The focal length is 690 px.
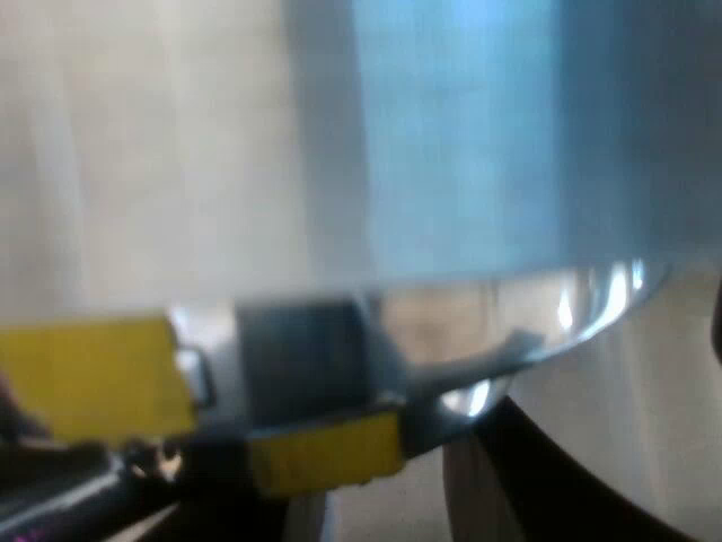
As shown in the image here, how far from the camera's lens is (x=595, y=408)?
421 mm

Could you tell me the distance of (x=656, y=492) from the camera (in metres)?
0.387

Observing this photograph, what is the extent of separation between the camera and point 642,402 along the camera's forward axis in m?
0.417

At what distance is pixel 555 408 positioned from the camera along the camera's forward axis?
0.425 meters

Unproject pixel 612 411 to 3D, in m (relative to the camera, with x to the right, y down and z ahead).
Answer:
(0.145, 0.077, 0.418)

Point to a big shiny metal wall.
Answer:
[450,147]

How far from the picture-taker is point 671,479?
389mm

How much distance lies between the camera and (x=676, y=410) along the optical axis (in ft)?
1.347

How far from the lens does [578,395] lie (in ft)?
1.395

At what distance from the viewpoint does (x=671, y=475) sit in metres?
0.390

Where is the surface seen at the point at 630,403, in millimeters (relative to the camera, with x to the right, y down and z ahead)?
(156, 72, 418)
